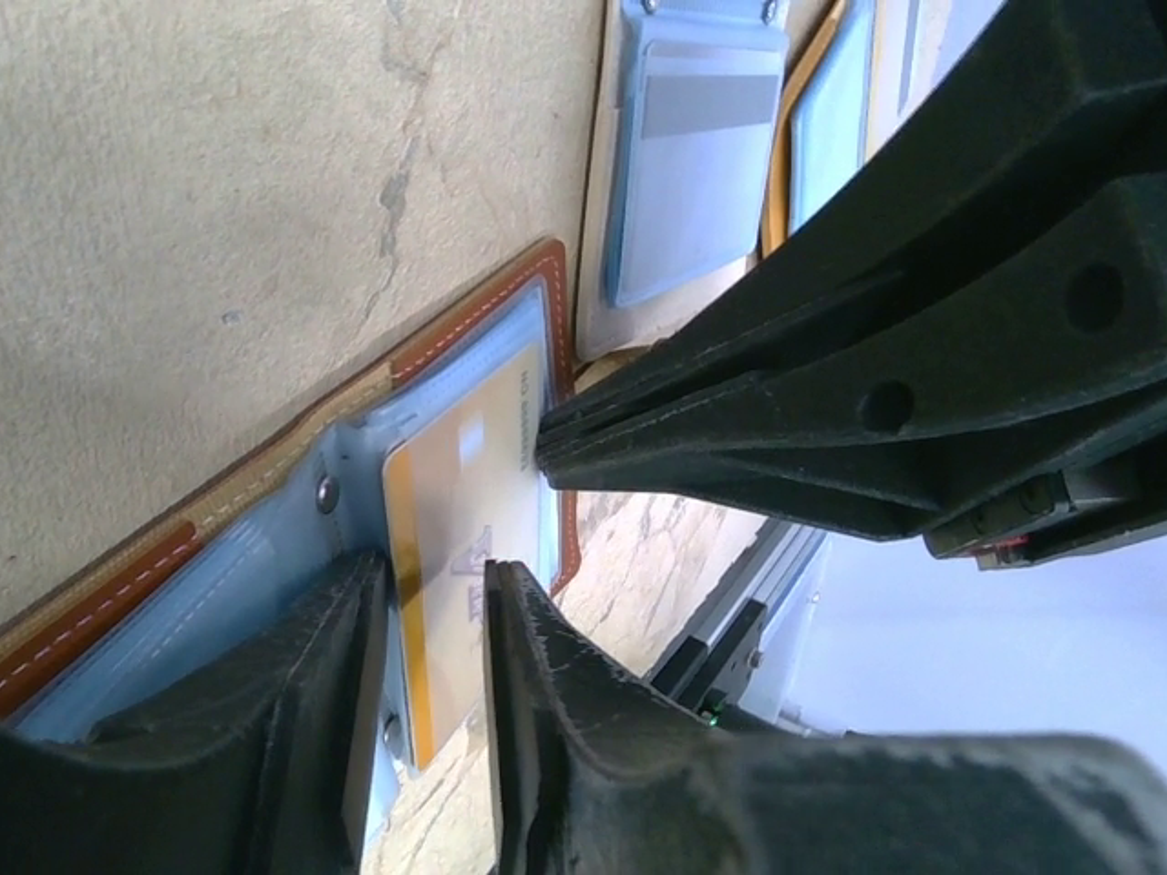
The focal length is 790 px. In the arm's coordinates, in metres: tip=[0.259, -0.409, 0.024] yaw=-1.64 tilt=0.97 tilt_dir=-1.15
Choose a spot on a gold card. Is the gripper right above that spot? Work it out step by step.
Gold card: pixel (460, 474)
Where the gripper would land: (416, 565)
Error right in the picture ~ 0.013 m
Error up in the picture ~ 0.014 m
Picture right, in the arm's axes = (cos(yaw), sin(yaw)) = (cos(-1.64), sin(-1.64)) = (-0.069, -0.998)
Picture up, in the arm's axes = (-sin(yaw), cos(yaw)) = (0.998, -0.069)
Move = error right * picture right + error up * picture up = 0.013 * (-0.069, -0.998) + 0.014 * (0.998, -0.069) = (0.013, -0.014) m
Goal = tip + move = (0.259, -0.409) + (0.013, -0.014) = (0.272, -0.423) m
Length of the move = sqrt(0.013**2 + (-0.014)**2) = 0.019 m
Lined up (within 0.02 m)? 0.019 < 0.02, so yes
